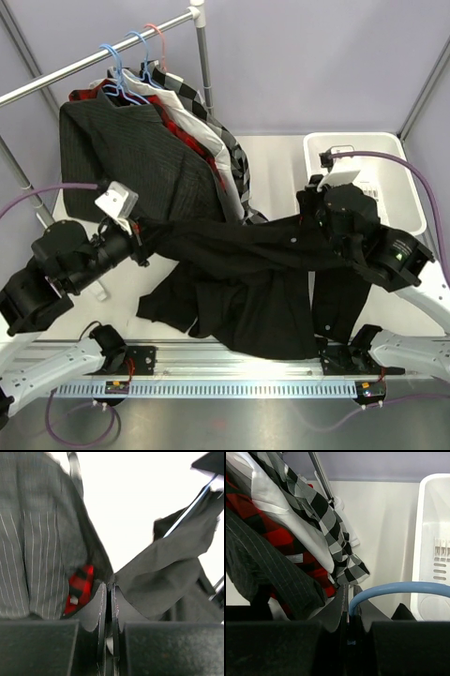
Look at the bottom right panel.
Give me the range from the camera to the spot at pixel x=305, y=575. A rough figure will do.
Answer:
36 centimetres from the camera.
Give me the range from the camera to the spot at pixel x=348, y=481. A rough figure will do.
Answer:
69 centimetres from the camera.
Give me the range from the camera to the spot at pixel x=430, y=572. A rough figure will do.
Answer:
45 centimetres from the camera.
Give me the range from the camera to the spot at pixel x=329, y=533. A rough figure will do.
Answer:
37 centimetres from the camera.
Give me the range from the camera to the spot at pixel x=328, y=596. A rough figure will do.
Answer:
49 centimetres from the camera.
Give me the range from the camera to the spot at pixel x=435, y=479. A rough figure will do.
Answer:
39 centimetres from the camera.
